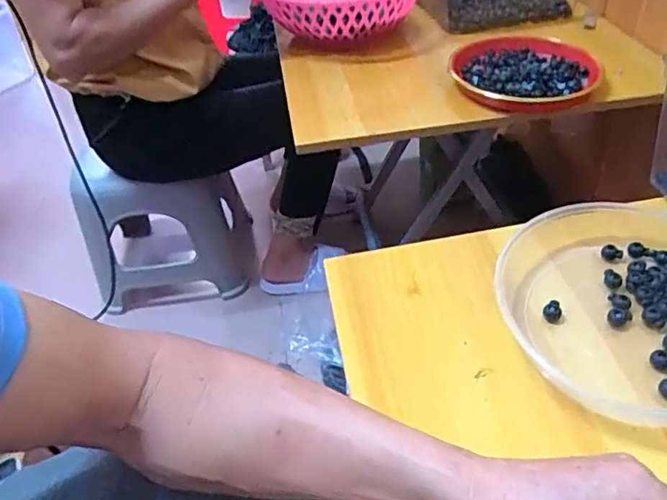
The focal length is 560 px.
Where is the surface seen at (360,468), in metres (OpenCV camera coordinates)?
(0.016, 0.126, 0.326)

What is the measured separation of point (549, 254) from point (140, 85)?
2.270 feet

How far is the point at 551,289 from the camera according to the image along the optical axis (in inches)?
19.58

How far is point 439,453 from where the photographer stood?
1.034 ft

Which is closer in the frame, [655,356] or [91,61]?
[655,356]

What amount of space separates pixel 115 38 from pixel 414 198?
37.42 inches

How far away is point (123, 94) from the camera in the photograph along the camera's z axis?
925 millimetres

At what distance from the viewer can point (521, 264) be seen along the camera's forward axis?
53.2 centimetres

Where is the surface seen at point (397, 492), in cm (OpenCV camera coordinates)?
(3.7, 13.8, 31.7)

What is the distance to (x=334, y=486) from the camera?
0.335m

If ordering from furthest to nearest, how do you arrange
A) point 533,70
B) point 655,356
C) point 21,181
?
1. point 21,181
2. point 533,70
3. point 655,356

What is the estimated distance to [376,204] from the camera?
5.514 feet

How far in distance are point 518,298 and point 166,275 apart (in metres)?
0.892

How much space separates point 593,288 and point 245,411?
0.322m

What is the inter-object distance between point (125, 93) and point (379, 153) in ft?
2.751

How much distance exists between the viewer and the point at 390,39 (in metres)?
0.922

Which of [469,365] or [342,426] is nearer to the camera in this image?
[342,426]

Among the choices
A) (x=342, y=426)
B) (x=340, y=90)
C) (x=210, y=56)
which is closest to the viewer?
(x=342, y=426)

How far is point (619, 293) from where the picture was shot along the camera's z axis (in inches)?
18.59

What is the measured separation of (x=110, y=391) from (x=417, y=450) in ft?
0.622

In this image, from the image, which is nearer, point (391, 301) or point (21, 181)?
point (391, 301)

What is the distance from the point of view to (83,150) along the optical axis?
41.42 inches

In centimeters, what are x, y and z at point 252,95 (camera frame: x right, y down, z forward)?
(-14.4, -28.1, 102.0)
